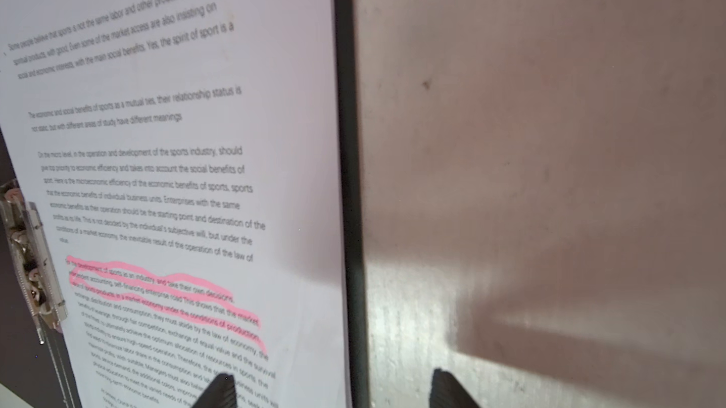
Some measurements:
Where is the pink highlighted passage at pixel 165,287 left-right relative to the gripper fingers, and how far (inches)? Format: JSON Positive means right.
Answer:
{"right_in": -3.1}
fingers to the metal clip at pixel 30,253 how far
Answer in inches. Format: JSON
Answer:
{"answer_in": 9.0}
